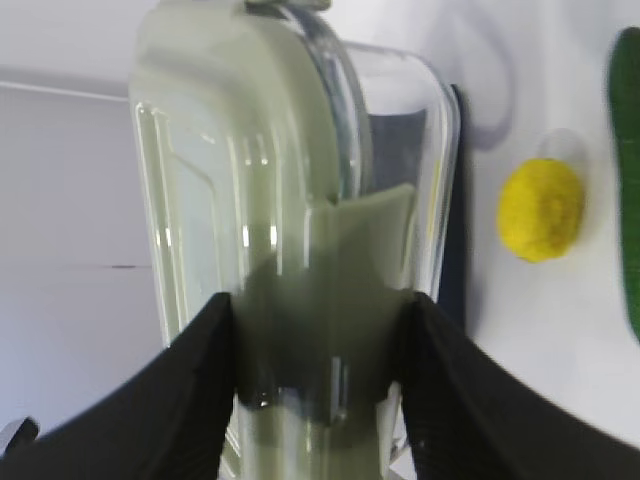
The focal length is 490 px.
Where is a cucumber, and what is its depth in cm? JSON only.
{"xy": [625, 59], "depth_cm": 26.4}
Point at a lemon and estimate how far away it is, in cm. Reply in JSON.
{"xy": [541, 207], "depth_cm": 31.3}
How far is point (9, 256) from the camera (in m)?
1.018
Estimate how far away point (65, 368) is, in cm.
105.6
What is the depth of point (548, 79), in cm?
35.5
